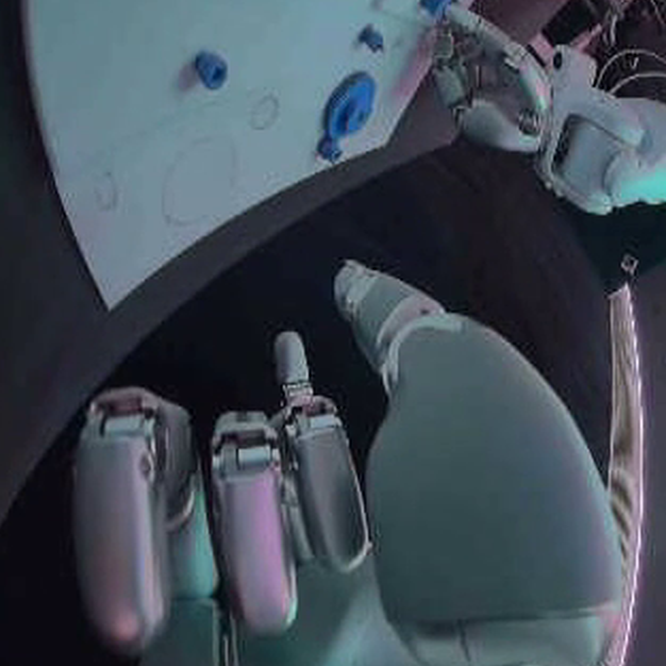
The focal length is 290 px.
**Question:** Work out how far the point at x=379, y=171 is from the camera's viewpoint. No need to be exact. Answer in a sentence.
**Answer:** It's about 0.51 m away.

**Question:** distance camera the point at x=194, y=107
No need to be exact. Tell me briefly.
**Answer:** Roughly 0.14 m.

**Question:** Let me check the distance from the point at x=305, y=115 to the point at x=396, y=103. No need to be exact. Tell me briefly.
**Answer:** Looks like 0.17 m.

**Question:** Depth to the point at x=211, y=201, please. No need to be exact. Tell me briefly.
**Answer:** 0.22 m, roughly.

**Question:** distance from camera to the point at x=386, y=73? No need to be exact. Answer in a sentence.
**Answer:** It's 0.26 m away.

**Question:** Give me the depth of the point at x=305, y=115. No need to be exact. Answer in a sentence.
**Answer:** Its depth is about 0.23 m.

